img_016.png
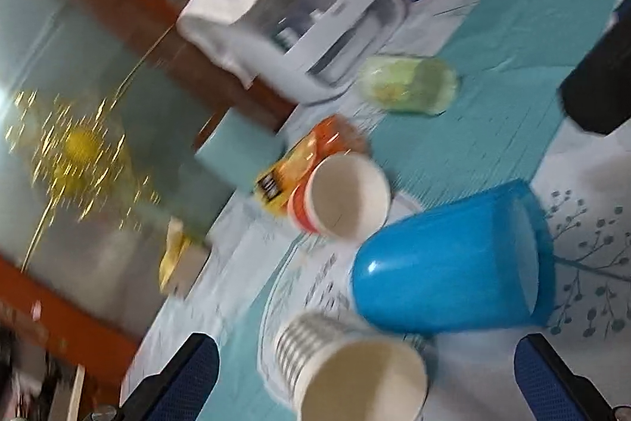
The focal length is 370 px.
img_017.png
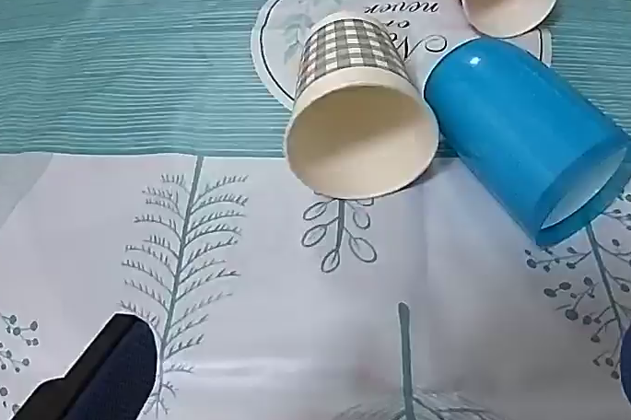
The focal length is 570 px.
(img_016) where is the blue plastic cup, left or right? right
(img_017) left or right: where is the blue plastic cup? right
